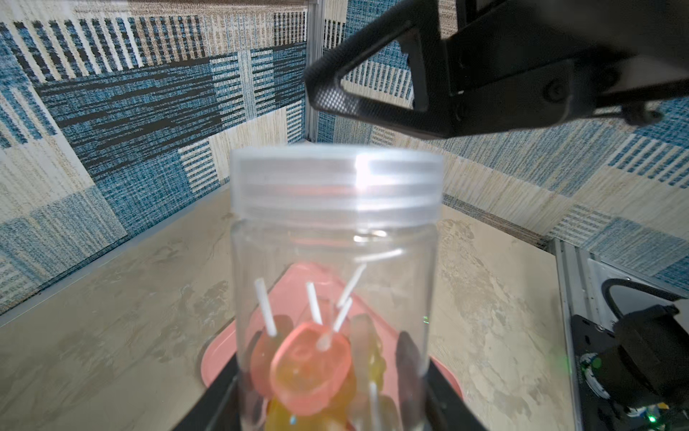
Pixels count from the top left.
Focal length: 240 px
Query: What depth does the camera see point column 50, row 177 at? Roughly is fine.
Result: It's roughly 35 centimeters from the lens.
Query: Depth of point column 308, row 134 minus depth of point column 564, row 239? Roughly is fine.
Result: Point column 308, row 134 is farther by 26 centimeters.
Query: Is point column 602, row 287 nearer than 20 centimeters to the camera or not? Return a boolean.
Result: False
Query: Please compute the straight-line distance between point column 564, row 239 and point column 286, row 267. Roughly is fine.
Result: Close to 75 centimeters.
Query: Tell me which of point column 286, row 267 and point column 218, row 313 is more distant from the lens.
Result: Point column 218, row 313 lies farther out.
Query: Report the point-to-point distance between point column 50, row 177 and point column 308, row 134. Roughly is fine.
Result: About 60 centimeters, straight-line.
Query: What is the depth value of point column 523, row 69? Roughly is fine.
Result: That's 9 centimeters.
